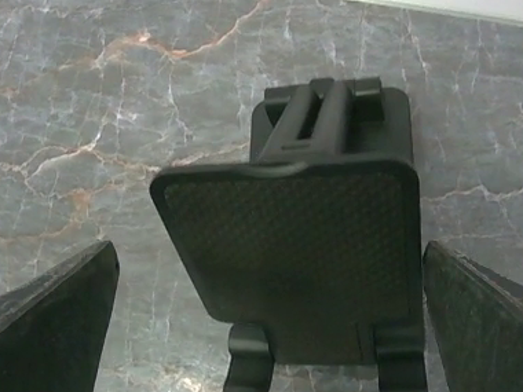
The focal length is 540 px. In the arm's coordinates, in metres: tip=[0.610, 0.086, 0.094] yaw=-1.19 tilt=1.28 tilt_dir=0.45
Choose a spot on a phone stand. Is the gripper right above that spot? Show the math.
Phone stand: pixel (302, 249)
Where the gripper would land: (273, 262)
Offset right in the image ≈ 0.009 m
Offset up in the image ≈ 0.003 m
Image right, in the arm's axes = (cos(yaw), sin(yaw)) = (cos(-1.19), sin(-1.19)) = (0.372, -0.928)
Image up, in the arm's axes = (-sin(yaw), cos(yaw)) = (0.928, 0.372)
Move = offset right × image right + offset up × image up = 0.009 × (0.372, -0.928) + 0.003 × (0.928, 0.372) = (0.006, -0.007) m
Target = tip + move = (0.610, 0.086) + (0.006, -0.007) = (0.616, 0.079) m
Length of the move = √(0.006² + (-0.007)²) = 0.009 m
Lined up (within 0.02 m)? 0.009 < 0.02, so yes
